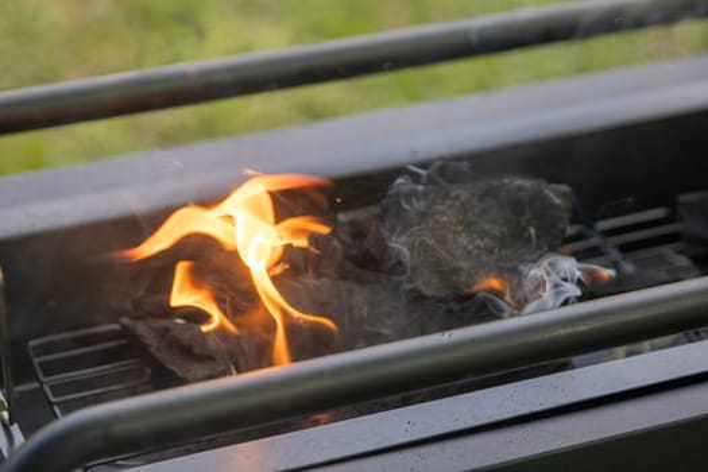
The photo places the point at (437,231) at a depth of 100.0 cm.
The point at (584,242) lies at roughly 108.9 cm from the camera.
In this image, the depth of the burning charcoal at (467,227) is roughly 100.8 cm.
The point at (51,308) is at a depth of 102.8 cm.
